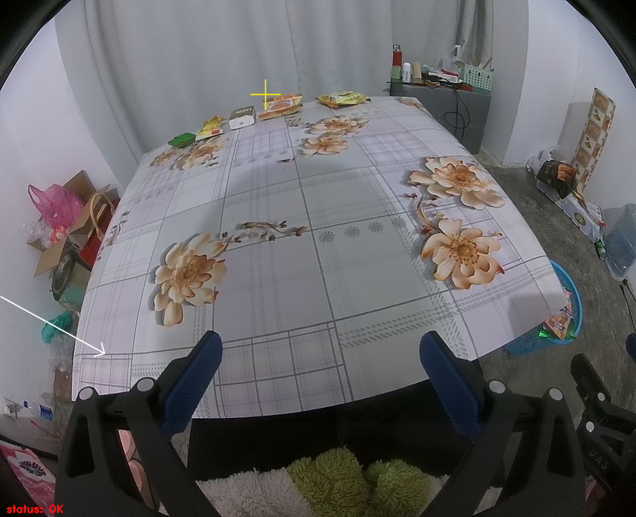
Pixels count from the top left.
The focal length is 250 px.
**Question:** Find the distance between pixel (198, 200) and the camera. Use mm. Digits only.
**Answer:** 306

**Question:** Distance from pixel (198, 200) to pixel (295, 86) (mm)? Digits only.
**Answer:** 931

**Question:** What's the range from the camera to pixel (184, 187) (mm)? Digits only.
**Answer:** 336

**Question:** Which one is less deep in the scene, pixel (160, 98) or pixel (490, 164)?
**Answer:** pixel (160, 98)

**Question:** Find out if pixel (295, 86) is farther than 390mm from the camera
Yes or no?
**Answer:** yes

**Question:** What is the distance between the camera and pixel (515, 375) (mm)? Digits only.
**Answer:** 497

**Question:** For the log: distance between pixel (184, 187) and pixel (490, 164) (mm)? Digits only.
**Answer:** 1487

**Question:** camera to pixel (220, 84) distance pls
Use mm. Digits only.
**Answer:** 793

